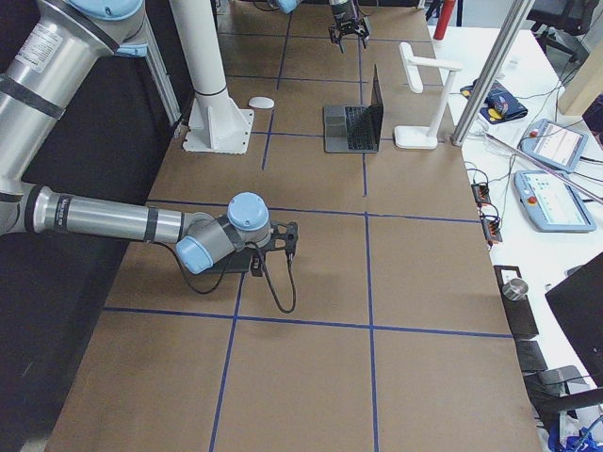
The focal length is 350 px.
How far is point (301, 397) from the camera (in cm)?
90.1
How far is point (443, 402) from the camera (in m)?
0.894
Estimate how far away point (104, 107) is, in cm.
110.2
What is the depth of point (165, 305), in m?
1.044
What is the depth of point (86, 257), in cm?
108.7
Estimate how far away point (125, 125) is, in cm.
125.5
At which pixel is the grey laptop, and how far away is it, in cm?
(348, 127), 149.3 cm
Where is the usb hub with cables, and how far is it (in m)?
(480, 189), 1.387 m
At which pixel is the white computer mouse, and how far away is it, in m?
(255, 102), 1.581 m
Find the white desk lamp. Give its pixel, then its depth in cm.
(426, 137), 144.2 cm
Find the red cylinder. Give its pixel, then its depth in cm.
(445, 15), 200.6 cm
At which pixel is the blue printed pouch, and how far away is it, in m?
(499, 104), 1.721 m
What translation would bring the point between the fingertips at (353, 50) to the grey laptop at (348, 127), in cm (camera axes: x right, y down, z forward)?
0.7, 23.2, 20.3
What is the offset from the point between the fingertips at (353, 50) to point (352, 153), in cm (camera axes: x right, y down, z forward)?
1.5, 35.7, 12.2
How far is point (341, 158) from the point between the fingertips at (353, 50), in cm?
39.9
